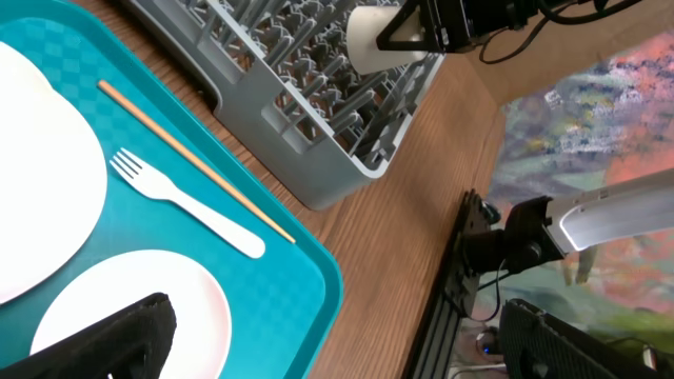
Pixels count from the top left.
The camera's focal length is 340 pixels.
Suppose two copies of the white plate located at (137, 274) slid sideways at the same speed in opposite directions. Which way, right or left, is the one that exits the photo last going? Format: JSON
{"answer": "right"}
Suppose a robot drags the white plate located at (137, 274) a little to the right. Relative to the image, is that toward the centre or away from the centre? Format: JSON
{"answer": "toward the centre"}
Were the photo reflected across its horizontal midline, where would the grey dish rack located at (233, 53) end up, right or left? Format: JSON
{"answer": "left"}
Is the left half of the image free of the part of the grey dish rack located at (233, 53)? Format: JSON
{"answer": "no"}
